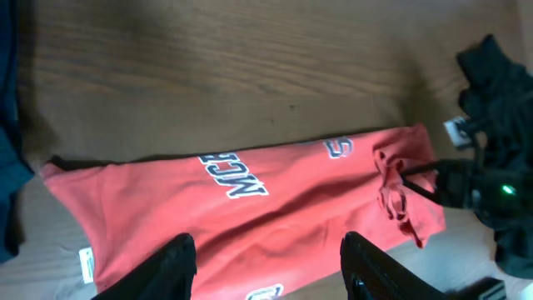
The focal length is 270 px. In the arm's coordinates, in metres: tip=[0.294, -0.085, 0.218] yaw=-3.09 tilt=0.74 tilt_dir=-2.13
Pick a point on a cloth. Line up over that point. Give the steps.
Cloth: at (267, 203)
Going straight down, the gripper lands at: (173, 205)
Offset right in the picture ≈ 0.108 m
Offset up in the picture ≈ 0.000 m
Picture right, in the arm's axes = (cos(yaw), sin(yaw)) = (cos(-3.09), sin(-3.09)) = (-0.999, -0.052)
Picture up, in the arm's axes = (-sin(yaw), cos(yaw)) = (0.052, -0.999)
Move = offset right × picture right + offset up × picture up = 0.108 × (-0.999, -0.052) + 0.000 × (0.052, -0.999) = (-0.108, -0.006) m
Goal = tip + move = (0.294, -0.085) + (-0.108, -0.006) = (0.186, -0.091) m
Distance to move = √((-0.108)² + (-0.006)²) = 0.108 m
Lined up before the move (within 0.02 m)? 0.108 ≥ 0.02, so no
